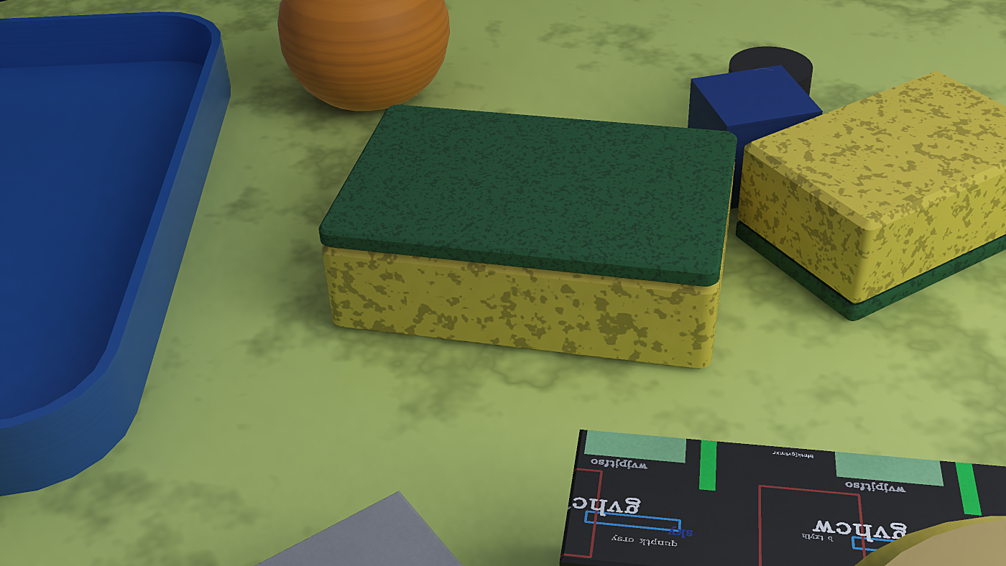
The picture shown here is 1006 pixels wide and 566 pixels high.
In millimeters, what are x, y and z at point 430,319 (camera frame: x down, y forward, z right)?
(11, 362, -22)

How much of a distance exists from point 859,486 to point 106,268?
250mm

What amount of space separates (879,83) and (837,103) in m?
0.024

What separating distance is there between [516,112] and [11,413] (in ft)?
0.715

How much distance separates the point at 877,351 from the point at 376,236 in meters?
0.149

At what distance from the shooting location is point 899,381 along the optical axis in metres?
0.347

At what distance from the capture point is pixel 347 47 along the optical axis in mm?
438

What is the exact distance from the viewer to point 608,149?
0.379 metres

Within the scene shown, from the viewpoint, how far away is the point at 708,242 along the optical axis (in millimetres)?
340

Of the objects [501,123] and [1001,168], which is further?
[501,123]

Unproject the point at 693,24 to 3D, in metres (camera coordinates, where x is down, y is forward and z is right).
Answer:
(-0.111, 0.526, 0.082)

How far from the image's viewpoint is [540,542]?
12.01 inches

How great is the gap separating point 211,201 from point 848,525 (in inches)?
10.27

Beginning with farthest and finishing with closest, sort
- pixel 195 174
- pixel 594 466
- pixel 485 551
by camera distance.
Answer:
pixel 195 174 → pixel 485 551 → pixel 594 466

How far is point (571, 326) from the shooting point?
35.1cm

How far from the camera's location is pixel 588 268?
33.7 centimetres

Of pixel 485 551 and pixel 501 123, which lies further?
pixel 501 123

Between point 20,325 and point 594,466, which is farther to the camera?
point 20,325

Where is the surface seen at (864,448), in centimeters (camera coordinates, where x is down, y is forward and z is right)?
(4.4, 32.7, 9.6)

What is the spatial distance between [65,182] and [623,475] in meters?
0.263

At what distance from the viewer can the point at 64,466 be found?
1.066 ft

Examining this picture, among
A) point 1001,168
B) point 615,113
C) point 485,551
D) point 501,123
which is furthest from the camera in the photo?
point 615,113

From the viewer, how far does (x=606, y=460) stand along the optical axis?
0.885ft
